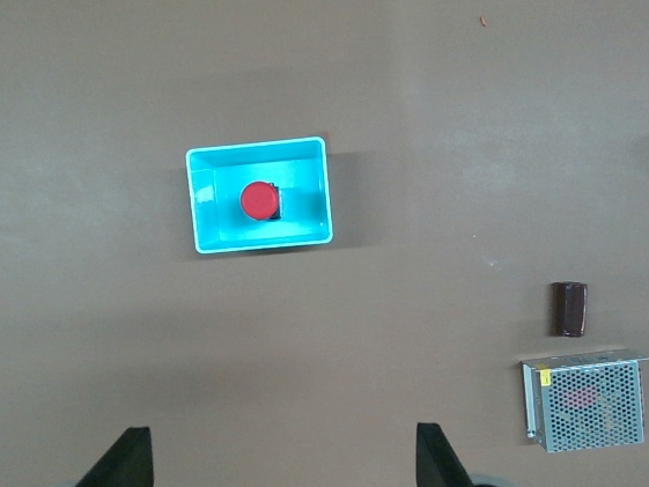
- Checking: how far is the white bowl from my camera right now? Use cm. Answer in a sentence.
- I can't tell, because I don't see any white bowl.
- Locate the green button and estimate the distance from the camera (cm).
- I can't find the green button in this picture.
- What does the red button measure across? Use cm. Tell me briefly.
- About 4.1 cm.
- Find the cyan box and give the pixel.
- 204,222
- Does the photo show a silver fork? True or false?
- False
